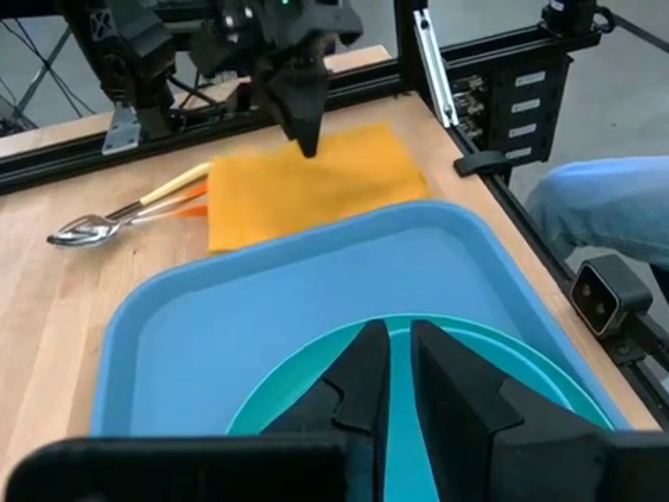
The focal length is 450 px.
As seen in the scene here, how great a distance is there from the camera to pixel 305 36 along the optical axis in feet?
1.198

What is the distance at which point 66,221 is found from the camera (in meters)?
0.555

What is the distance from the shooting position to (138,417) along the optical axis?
35.4 centimetres

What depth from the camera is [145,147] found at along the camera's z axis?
0.619 metres

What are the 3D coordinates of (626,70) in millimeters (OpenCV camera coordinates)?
(1362, -842, 2040)

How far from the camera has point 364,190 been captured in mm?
493

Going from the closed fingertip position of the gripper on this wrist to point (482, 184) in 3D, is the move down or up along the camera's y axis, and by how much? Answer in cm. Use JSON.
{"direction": "up", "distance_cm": 9.1}

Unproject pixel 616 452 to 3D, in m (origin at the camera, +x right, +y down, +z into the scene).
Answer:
(0.022, 0.016, 0.035)

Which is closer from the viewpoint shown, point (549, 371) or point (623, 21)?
point (549, 371)

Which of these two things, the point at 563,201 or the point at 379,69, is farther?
the point at 563,201

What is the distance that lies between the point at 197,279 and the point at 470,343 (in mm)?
262

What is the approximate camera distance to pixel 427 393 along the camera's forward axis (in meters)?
0.089

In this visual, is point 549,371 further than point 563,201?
No

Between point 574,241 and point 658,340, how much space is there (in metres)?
0.600

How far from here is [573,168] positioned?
83.3cm

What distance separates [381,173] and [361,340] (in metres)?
0.429

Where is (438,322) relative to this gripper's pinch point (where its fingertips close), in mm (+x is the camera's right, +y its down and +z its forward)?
(61, 32, 216)

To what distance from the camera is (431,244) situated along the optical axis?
0.426 meters

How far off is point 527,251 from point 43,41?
4.453 metres

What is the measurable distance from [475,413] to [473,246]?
0.358m

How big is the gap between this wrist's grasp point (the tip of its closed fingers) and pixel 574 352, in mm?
239

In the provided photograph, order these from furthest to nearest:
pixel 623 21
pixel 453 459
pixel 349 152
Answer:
1. pixel 623 21
2. pixel 349 152
3. pixel 453 459

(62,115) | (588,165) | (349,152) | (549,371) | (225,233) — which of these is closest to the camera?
(549,371)

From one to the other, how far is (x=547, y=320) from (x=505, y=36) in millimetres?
501

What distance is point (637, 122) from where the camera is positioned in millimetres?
1769

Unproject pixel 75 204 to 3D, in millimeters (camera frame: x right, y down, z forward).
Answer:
(-323, -58, 575)

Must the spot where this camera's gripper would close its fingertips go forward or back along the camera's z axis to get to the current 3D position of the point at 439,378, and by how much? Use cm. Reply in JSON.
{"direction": "back", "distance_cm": 3.0}
